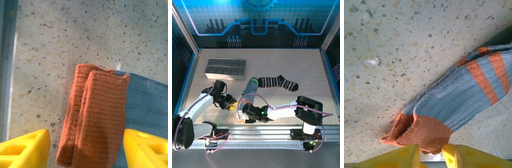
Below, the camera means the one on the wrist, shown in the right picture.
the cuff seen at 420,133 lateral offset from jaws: Left 1.7 cm.
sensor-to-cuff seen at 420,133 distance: 16.2 cm.
